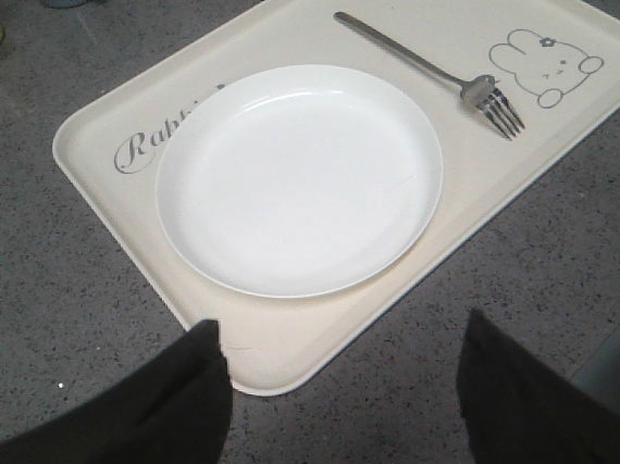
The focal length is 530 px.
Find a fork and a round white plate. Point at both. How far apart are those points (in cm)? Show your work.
Fork: at (480, 91), depth ≈ 38.0 cm
Round white plate: at (300, 178), depth ≈ 35.8 cm
Gap across the image ≈ 14.1 cm
Depth gap = 38.0 - 35.8 = 2.2 cm
Distance = √(gap across the image² + depth gap²) = √(14.1² + 2.2²) = 14.3 cm
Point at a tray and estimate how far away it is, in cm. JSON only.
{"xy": [279, 341], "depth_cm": 30.3}
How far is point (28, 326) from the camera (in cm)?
32.0
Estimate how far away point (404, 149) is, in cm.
36.2
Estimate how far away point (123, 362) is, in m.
0.305
